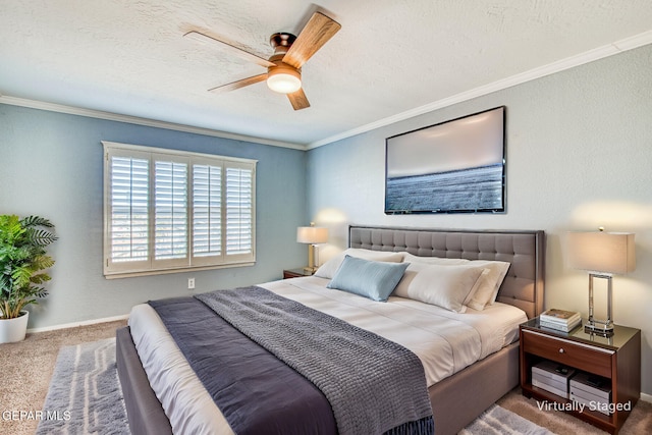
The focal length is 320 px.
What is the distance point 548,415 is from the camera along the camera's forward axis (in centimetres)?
209

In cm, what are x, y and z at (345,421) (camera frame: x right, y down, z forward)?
(8, 82, 128)

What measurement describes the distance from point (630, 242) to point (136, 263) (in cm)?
474

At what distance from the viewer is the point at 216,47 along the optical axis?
1855 millimetres

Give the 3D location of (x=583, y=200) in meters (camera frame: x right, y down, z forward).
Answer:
(1.98, -0.13, 2.43)

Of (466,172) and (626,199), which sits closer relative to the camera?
(626,199)

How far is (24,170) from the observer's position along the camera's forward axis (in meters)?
3.41

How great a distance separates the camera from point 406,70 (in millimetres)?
2660

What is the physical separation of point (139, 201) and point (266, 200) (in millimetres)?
1769

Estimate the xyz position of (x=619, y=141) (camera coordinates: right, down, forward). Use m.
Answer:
(2.12, -0.55, 2.28)

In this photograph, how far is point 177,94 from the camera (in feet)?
10.4

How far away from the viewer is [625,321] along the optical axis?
2270mm

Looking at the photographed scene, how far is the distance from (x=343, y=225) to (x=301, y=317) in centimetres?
251

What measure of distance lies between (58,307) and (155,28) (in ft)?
10.8

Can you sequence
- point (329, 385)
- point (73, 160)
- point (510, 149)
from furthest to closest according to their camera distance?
point (73, 160) > point (510, 149) > point (329, 385)

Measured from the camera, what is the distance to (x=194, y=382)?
144cm

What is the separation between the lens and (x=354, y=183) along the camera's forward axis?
448 cm

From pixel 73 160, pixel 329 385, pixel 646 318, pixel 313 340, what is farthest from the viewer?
pixel 73 160

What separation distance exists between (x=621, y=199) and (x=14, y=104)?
5627 millimetres

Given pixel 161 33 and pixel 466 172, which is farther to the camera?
pixel 466 172

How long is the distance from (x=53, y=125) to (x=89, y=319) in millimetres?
2253

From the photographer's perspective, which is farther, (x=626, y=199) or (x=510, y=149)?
(x=510, y=149)

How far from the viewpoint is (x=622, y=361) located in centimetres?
194
